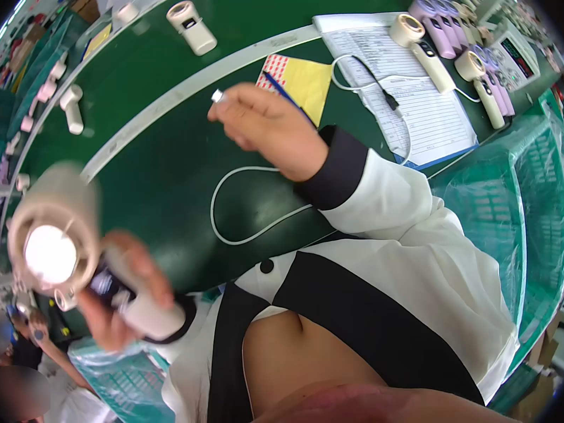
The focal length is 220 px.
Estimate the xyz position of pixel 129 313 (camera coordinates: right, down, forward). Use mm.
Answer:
(-113, 76, 119)

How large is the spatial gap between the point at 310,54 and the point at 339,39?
0.07 metres

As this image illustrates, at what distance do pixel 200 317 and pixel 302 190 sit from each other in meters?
0.20

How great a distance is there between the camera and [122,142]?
1.018 ft

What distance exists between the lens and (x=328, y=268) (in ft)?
0.69

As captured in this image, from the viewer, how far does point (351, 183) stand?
20.8cm

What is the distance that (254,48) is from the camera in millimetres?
295

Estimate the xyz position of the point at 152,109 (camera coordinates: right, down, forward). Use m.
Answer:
(-0.230, -0.183, 0.305)

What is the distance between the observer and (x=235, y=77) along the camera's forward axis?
0.30 meters

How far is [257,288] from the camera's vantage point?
24.4cm

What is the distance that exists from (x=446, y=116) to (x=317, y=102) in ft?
0.79

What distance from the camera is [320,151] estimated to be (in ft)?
0.61

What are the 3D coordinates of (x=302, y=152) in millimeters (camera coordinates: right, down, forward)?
(17, -48, 172)

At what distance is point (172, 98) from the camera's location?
0.989ft

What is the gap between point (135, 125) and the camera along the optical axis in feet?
1.00
